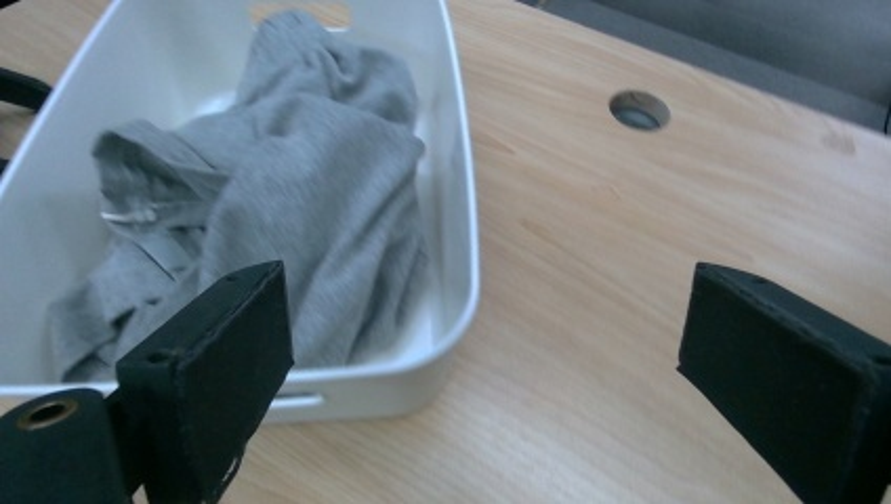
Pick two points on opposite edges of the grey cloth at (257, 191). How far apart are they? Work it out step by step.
Actual span ≈ 16.9 cm
Edge pixels: (103, 200), (412, 183)
Span in pixels = √((412 - 103)² + (200 - 183)²) = 309 px
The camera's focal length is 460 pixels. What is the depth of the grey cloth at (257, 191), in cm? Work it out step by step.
Distance from the camera = focal length · actual span / span in pixels = 460 · 16.9 / 309 = 25.2 cm
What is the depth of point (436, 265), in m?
0.287
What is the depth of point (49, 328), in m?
0.222
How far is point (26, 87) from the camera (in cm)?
33.6
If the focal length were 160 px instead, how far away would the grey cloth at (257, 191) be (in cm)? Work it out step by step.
Distance from the camera = focal length · actual span / span in pixels = 160 · 16.9 / 309 = 8.8 cm
